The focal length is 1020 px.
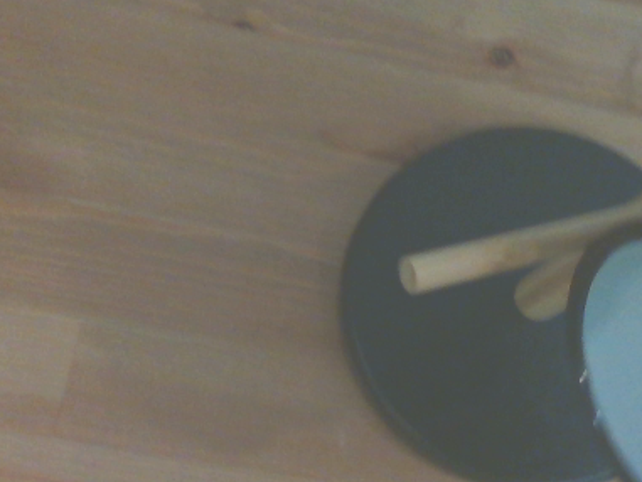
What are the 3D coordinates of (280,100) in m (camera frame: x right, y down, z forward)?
(-0.017, -0.058, 0.427)

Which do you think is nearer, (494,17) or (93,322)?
(93,322)

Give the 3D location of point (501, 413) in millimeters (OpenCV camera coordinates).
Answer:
(68, 65, 380)

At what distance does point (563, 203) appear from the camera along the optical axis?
0.411 metres

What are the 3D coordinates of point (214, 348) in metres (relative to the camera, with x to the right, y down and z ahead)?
(-0.041, 0.041, 0.391)

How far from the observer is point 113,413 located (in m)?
0.379

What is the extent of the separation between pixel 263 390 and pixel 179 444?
0.121 feet

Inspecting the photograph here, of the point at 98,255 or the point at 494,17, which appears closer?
the point at 98,255

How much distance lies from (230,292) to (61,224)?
2.73 inches

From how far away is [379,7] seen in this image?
17.56 inches

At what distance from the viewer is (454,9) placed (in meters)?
0.450

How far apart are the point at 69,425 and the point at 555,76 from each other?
0.249 meters

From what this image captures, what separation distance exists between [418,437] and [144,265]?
12.5 centimetres

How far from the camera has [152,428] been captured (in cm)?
37.9

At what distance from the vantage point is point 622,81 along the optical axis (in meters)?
0.450

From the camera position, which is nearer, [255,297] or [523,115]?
[255,297]

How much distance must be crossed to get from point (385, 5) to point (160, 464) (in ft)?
0.708

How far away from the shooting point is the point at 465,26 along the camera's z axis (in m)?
0.449

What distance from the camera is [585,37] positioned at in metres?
0.454

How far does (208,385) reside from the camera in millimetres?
386

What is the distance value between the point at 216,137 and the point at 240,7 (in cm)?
6.0
